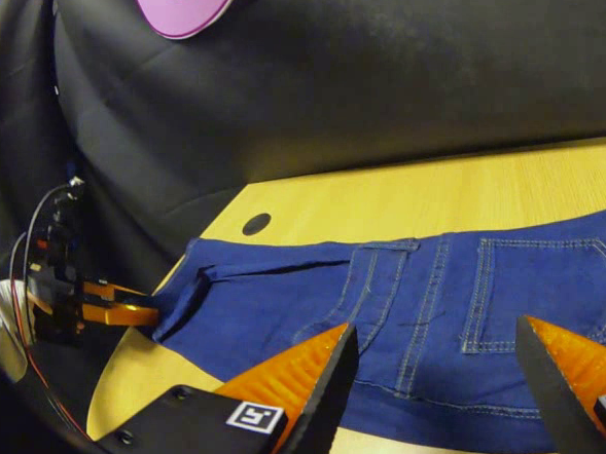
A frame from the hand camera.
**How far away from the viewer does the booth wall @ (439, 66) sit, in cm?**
In this image, the depth of the booth wall @ (439, 66) is roughly 33.1 centimeters.

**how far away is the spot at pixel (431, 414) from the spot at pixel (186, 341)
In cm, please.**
The spot at pixel (431, 414) lies at a distance from the spot at pixel (186, 341) of about 29.0 centimeters.

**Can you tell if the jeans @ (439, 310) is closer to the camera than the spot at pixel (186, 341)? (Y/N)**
Y

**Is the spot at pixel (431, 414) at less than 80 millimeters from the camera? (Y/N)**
N

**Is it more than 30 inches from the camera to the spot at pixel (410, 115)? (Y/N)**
N

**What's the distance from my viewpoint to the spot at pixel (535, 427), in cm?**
The camera sees the spot at pixel (535, 427) at a depth of 12.8 centimeters.

